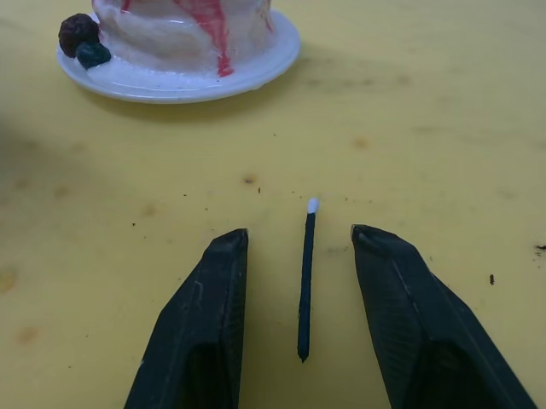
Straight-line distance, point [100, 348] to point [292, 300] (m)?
Approx. 0.052 m
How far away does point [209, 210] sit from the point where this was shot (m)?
Approx. 0.115 m
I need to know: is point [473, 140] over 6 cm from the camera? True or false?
True
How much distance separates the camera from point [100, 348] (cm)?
Approx. 8.4 cm
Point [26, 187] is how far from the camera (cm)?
Approx. 11.8 cm
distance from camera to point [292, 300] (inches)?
Approx. 3.7 in
